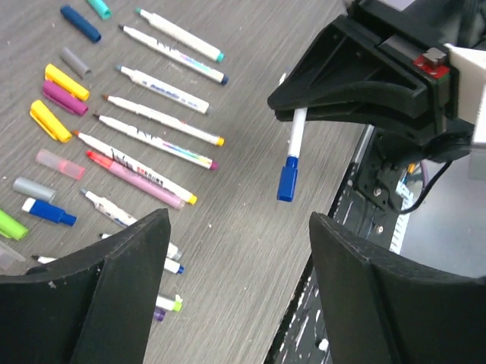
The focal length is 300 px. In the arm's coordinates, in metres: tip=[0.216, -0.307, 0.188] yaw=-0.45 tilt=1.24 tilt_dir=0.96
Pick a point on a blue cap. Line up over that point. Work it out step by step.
Blue cap: at (287, 183)
Spot straight below the gripper: (168, 249)
Offset right in the image: about 0.056 m
Offset up in the image: about 0.037 m
Image right, in the arm's axes = (cos(yaw), sin(yaw)) = (cos(-0.45), sin(-0.45)) = (0.900, -0.435)
Image up, in the arm's axes = (-sin(yaw), cos(yaw)) = (0.435, 0.900)
Move = offset right * image right + offset up * image up = 0.056 * (0.900, -0.435) + 0.037 * (0.435, 0.900) = (0.066, 0.009) m
Target = tip + move = (0.216, -0.307) + (0.066, 0.009) = (0.282, -0.298) m
Distance to move = sqrt(0.066^2 + 0.009^2) = 0.067 m
Lined up to begin with (within 0.02 m)? 0.067 >= 0.02, so no
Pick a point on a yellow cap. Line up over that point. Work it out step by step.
Yellow cap: at (53, 73)
Spot straight below the gripper: (168, 249)
Offset right in the image: about -0.127 m
Offset up in the image: about 0.154 m
Image right, in the arm's axes = (cos(yaw), sin(yaw)) = (cos(-0.45), sin(-0.45)) = (0.900, -0.435)
Image up, in the arm's axes = (-sin(yaw), cos(yaw)) = (0.435, 0.900)
Move = offset right * image right + offset up * image up = -0.127 * (0.900, -0.435) + 0.154 * (0.435, 0.900) = (-0.047, 0.194) m
Target = tip + move = (0.216, -0.307) + (-0.047, 0.194) = (0.169, -0.113) m
Distance to move = sqrt((-0.047)^2 + 0.194^2) = 0.200 m
Lined up to begin with (within 0.02 m)? 0.200 >= 0.02, so no
